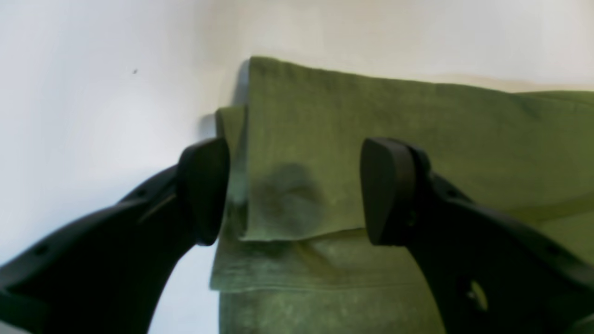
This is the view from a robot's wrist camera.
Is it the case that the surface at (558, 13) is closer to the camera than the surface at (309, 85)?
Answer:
No
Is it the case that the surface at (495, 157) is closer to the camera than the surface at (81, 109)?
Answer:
No
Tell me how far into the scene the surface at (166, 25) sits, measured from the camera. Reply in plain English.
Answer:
It's 14.4 centimeters away.
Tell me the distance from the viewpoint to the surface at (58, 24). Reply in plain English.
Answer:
I'd say 13.5 centimeters.
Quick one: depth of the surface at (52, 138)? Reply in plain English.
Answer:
The depth is 13.2 centimeters.
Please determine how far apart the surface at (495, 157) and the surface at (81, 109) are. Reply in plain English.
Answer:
Roughly 26.8 centimeters in a straight line.
